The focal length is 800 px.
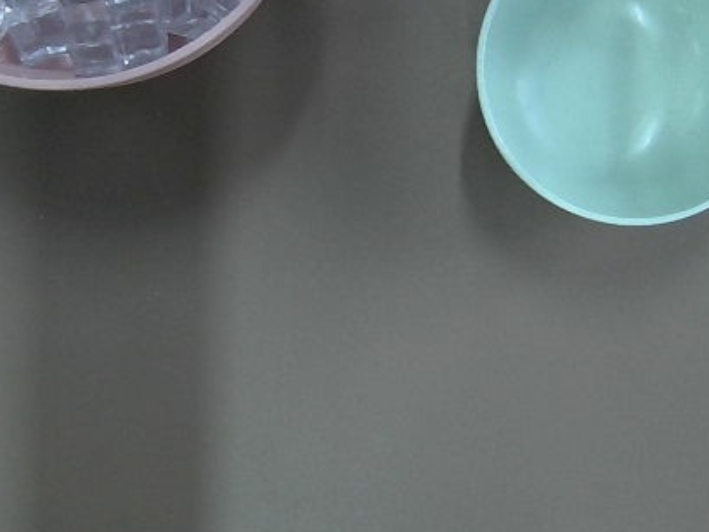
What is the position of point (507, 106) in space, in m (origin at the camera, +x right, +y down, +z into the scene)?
(0.070, -0.074, 0.369)

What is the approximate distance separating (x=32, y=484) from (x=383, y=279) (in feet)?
0.657

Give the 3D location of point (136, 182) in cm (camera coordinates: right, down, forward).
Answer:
(-10.7, -4.1, 39.1)

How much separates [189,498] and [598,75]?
0.948ft

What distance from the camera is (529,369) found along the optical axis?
15.79 inches

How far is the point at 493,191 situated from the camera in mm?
397

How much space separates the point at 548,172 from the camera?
366mm

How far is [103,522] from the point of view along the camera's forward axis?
39.7 cm

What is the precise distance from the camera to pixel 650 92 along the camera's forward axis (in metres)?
0.391

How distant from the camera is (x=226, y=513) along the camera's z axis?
1.308 ft

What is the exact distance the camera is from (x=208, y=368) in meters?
0.396

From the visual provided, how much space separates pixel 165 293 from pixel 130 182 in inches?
2.25

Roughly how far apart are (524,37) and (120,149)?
0.202m

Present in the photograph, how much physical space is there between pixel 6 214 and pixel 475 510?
0.899ft

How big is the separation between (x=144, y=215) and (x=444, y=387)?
0.171 metres

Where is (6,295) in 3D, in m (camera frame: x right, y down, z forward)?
(-0.171, 0.014, 0.391)

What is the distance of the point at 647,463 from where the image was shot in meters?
0.405

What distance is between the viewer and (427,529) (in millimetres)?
402
